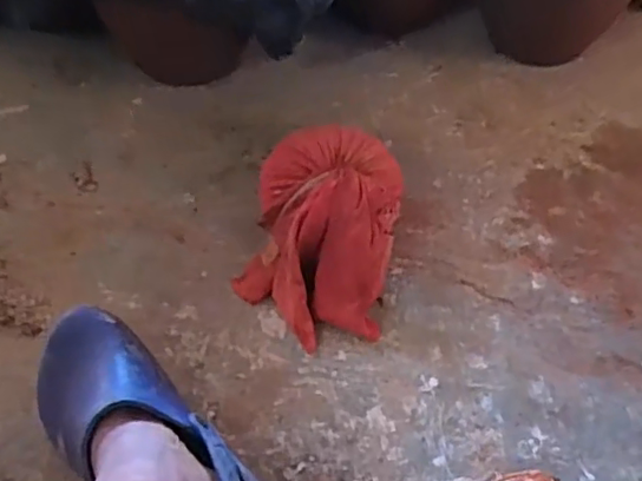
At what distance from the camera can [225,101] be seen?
95.9 cm

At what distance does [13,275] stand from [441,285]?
0.472 m

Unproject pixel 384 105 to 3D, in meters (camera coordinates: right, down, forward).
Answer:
(0.090, -0.192, 0.966)

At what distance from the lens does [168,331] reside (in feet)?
2.272

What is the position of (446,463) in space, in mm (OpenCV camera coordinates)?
(113, 202, 612)

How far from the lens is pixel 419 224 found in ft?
2.682

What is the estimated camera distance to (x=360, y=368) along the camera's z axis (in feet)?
2.230

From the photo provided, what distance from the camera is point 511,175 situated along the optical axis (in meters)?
0.875

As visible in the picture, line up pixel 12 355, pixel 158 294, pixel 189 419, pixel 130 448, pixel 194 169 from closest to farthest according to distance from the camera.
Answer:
pixel 130 448 → pixel 189 419 → pixel 12 355 → pixel 158 294 → pixel 194 169

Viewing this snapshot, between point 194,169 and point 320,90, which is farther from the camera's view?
point 320,90

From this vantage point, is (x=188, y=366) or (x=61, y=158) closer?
(x=188, y=366)

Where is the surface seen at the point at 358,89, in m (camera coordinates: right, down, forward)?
(0.055, -0.223, 1.000)

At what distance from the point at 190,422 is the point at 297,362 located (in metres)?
0.161

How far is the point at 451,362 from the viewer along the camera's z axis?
68.6 cm

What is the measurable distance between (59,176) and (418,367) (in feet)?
1.627

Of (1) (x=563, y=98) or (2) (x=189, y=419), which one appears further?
(1) (x=563, y=98)

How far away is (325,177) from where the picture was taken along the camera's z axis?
0.719 m

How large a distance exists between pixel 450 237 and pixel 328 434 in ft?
0.968

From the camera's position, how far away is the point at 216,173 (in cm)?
86.0

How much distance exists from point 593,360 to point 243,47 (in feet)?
2.124

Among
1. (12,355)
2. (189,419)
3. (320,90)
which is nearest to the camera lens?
(189,419)

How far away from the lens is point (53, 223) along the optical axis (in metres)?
0.793

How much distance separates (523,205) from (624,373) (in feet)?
0.792
